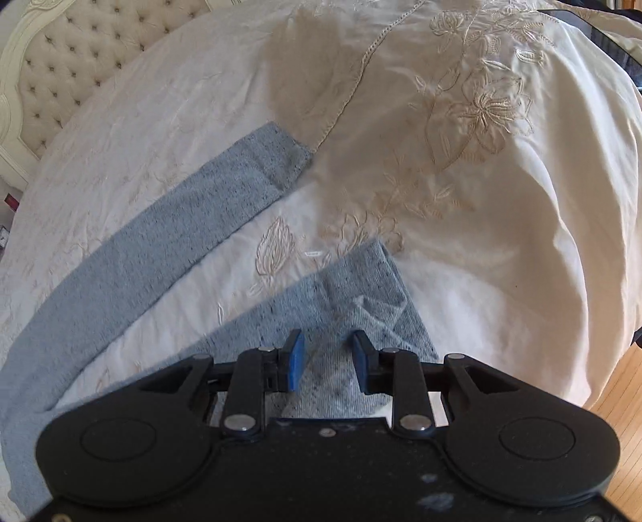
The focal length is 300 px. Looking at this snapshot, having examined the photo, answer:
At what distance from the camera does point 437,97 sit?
0.183 m

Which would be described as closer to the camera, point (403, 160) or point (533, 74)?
point (533, 74)

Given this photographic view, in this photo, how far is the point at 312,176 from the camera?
292 millimetres

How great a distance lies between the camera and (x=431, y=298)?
0.635 feet

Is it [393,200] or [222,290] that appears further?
[222,290]

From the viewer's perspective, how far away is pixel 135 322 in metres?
0.290

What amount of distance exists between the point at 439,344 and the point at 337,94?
275mm

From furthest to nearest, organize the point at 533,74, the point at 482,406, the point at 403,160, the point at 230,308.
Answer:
the point at 230,308
the point at 403,160
the point at 533,74
the point at 482,406

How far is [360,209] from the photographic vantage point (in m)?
0.247

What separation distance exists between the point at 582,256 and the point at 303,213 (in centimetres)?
23.9

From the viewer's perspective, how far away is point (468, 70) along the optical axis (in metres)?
0.162

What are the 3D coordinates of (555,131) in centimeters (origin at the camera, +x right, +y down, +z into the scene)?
(15.2, -9.0, 14.3)

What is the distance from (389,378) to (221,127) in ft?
1.464

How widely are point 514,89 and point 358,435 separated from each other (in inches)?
8.32

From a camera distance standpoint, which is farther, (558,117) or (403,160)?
(403,160)

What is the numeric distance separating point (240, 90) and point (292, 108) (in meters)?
0.169

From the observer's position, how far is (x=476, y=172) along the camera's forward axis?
179 mm

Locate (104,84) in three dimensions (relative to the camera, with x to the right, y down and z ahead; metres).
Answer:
(-1.251, -0.997, 1.050)

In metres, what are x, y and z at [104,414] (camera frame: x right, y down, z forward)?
(-0.052, 0.034, 0.047)

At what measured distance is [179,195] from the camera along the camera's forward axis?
36.0 cm

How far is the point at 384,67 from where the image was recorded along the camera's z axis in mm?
232

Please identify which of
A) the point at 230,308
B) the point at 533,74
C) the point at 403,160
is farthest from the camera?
the point at 230,308

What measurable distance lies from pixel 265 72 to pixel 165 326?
41.9 cm
